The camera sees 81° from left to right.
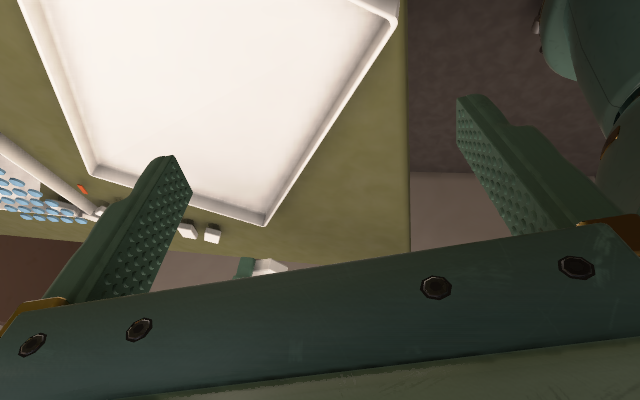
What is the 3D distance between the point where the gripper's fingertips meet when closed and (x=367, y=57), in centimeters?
18.1

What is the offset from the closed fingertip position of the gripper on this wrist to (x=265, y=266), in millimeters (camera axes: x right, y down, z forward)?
(-71, 110, 355)

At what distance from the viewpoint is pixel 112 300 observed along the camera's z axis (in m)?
0.072

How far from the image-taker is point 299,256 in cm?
82.2

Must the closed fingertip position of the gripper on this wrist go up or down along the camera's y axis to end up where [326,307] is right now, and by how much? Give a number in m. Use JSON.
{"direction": "down", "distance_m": 0.038}

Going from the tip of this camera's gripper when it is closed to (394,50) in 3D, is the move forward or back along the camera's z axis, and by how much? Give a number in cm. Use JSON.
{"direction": "forward", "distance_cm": 16.7}

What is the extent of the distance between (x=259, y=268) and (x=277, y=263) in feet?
0.083

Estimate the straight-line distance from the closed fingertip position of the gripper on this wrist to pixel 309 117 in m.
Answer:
0.261

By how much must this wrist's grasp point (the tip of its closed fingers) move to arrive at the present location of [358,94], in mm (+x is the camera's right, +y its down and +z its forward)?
(40, -82, 217)

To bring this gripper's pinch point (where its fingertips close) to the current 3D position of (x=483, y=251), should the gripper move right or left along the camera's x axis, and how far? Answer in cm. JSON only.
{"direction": "right", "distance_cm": 3.0}

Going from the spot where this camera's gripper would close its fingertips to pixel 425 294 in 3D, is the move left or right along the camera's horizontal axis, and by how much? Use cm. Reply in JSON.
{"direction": "right", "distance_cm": 1.9}

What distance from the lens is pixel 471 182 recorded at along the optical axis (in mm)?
1675

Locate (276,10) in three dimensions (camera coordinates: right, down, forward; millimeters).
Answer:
(-34, -149, 297)

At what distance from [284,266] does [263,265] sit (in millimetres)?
30

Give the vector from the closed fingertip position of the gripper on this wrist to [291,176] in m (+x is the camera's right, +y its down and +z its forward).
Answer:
(-0.035, -0.010, 0.345)

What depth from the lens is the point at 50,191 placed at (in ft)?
2.412

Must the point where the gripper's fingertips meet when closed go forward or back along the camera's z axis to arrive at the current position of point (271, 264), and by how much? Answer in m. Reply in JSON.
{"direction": "forward", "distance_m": 0.354}

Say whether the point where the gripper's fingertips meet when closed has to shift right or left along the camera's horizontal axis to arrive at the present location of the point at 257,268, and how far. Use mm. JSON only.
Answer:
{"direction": "left", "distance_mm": 83}

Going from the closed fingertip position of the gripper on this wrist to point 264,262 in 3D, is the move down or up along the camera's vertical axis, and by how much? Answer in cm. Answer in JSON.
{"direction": "down", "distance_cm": 10.5}
